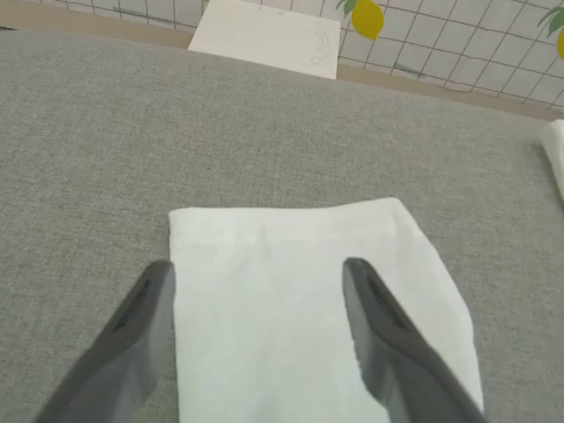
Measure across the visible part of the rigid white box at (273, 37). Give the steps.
True size: about 22.3 cm
Endpoints: (199, 22), (338, 50)
Size in the image = sqrt((338 - 199)^2 + (50 - 22)^2) = 142 px
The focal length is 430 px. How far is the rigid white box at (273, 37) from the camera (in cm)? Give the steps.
Depth = focal length * true size / size in the image = 430 * 22.3 / 142 = 67.5 cm
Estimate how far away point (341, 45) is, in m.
0.75
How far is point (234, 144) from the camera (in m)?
0.23
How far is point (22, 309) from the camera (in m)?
0.17
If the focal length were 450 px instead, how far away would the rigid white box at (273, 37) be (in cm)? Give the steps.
Depth = focal length * true size / size in the image = 450 * 22.3 / 142 = 70.7 cm
